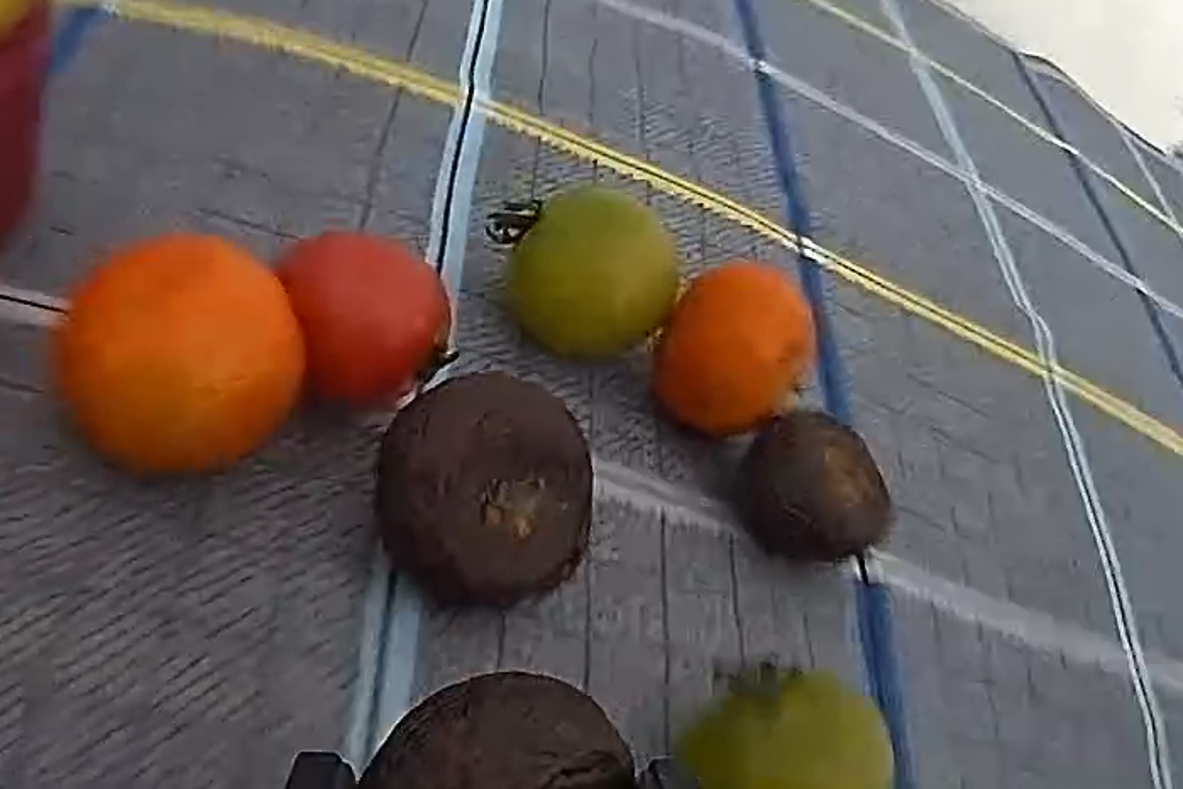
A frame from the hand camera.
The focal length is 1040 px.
If the items were numbered upward starting from the bottom of the picture, which of the green tomato at x=593, y=271 or the green fruit at x=789, y=772 gets the smaller number?
1) the green fruit 2) the green tomato
1
Were the wrist camera rolled upside down about its lens axis, would the green tomato at x=593, y=271 show up to the left or right of the green fruit at x=789, y=772?
1) left 2) right
2
If a curtain were drawn across the photo starting from the right edge, would the red tomato at x=366, y=315 be hidden before the centre is?
1) no 2) yes
1
If I'm looking into the lens and want the red tomato at x=366, y=315 moved next to the green tomato at x=593, y=271, do I move it to my left or right?
1) right 2) left
2
